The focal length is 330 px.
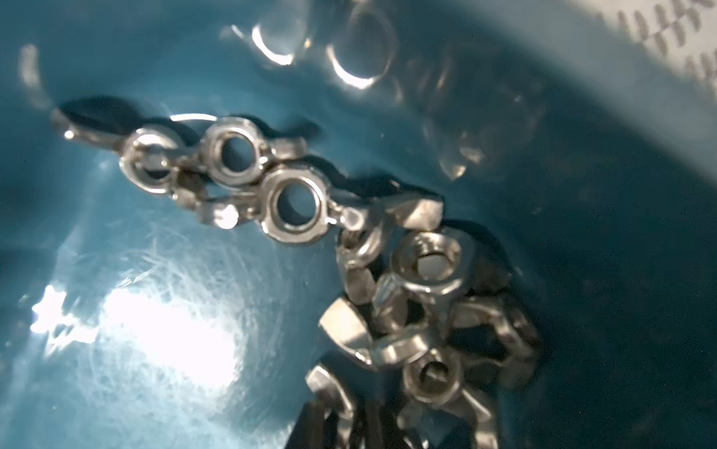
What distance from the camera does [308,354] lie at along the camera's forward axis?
94mm

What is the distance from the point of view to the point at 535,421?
9.5 centimetres

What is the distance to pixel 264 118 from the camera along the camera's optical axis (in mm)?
82

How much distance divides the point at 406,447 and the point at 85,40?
0.347ft

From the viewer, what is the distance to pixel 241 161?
82 mm

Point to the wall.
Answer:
(644,189)

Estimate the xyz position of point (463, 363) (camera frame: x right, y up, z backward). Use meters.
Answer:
(0.028, -0.035, -0.090)

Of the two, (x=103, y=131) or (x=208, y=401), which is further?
(x=208, y=401)

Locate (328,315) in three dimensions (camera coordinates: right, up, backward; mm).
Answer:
(-9, -23, -91)

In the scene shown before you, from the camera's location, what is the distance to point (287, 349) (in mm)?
93

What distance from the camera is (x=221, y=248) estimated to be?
88 millimetres

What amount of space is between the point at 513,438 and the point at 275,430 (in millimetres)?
69

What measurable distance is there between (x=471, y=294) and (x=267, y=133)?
66 mm

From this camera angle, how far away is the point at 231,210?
0.258ft

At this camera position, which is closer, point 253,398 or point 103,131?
point 103,131

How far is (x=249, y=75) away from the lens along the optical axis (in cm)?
8.0
